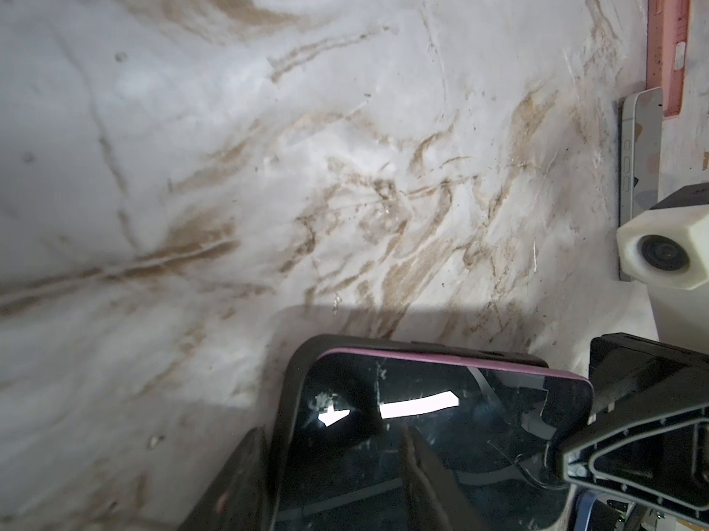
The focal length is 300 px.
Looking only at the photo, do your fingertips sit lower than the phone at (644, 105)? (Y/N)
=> Y
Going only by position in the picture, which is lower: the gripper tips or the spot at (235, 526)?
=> the spot at (235, 526)
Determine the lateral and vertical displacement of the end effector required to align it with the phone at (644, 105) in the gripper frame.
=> 24.7 centimeters to the right, 9.1 centimeters up
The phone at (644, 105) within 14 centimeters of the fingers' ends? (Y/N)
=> N
